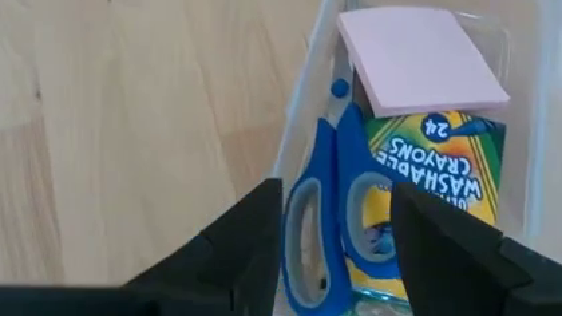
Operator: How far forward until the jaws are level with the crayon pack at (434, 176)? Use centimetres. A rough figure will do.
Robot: 9 centimetres
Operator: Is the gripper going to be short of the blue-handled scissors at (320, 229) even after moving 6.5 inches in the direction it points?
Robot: No
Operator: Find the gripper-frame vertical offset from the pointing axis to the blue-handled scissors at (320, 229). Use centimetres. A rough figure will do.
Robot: Down by 5 centimetres
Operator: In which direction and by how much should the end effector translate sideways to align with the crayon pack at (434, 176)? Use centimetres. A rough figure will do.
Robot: Right by 6 centimetres
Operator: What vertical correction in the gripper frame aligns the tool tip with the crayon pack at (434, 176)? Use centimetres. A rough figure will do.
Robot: Down by 4 centimetres
